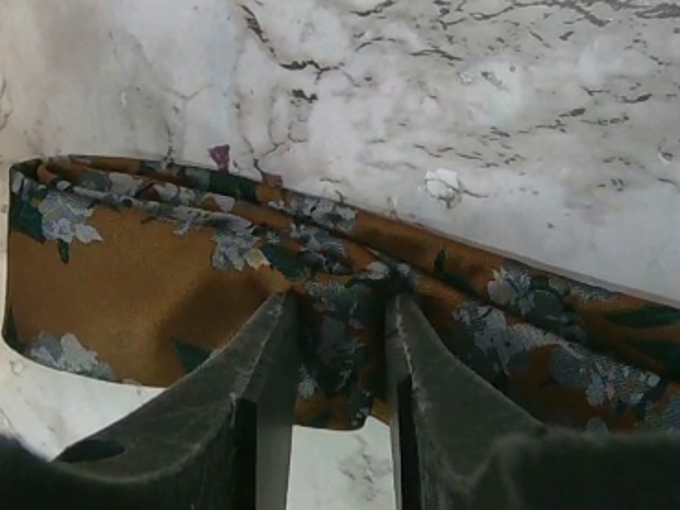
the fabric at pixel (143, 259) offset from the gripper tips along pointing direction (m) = 0.008
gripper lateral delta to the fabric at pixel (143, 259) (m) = left 0.042
